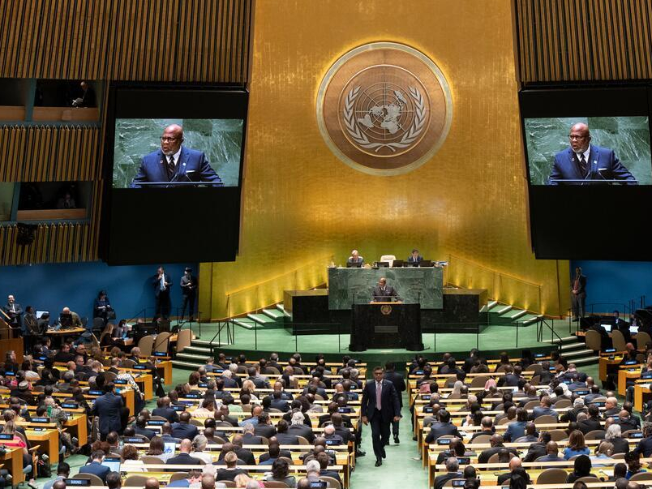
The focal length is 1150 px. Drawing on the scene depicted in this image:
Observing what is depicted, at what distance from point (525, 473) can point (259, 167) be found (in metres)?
17.1

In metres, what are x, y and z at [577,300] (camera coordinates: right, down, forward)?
(6.01, 1.34, 27.23)

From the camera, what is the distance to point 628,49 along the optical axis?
23.3 m

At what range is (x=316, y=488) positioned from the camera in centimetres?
1202

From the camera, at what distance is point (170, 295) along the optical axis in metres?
28.9

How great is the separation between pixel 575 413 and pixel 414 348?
8440 mm

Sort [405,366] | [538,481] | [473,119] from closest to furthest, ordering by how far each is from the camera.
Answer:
1. [538,481]
2. [405,366]
3. [473,119]

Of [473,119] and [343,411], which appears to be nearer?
[343,411]

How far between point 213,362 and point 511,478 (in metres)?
13.3

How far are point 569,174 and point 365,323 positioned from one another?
17.0 feet

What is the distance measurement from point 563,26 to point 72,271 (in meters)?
12.8

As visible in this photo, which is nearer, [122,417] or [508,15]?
[122,417]

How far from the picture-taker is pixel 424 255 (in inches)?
1122

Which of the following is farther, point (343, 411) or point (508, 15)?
point (508, 15)

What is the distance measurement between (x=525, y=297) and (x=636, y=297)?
2929 millimetres

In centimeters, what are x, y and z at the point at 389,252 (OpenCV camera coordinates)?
(158, 20, 2851)

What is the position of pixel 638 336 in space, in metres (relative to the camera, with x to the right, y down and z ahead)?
(6.44, 1.89, 23.44)

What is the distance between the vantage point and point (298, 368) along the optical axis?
20013 millimetres

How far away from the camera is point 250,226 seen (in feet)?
90.6

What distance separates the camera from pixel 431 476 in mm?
14424

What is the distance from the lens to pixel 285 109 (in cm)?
2767

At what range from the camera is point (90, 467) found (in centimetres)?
1293

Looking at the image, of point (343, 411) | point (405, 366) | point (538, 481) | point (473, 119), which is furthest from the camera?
point (473, 119)
